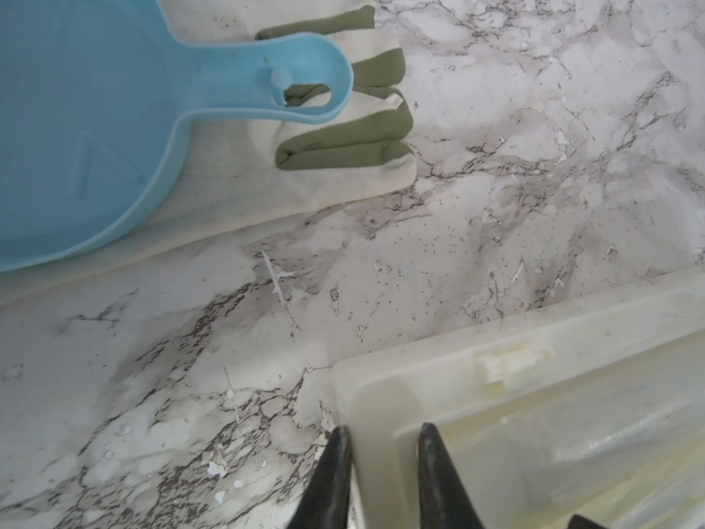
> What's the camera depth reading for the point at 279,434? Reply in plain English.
6.1 inches or so.
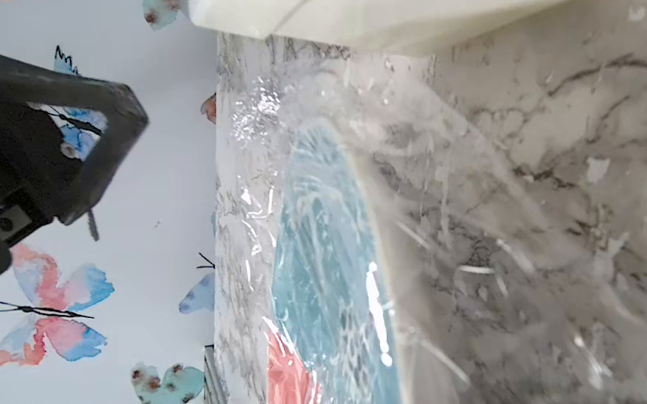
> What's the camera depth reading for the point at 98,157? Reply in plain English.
8.4 inches or so.
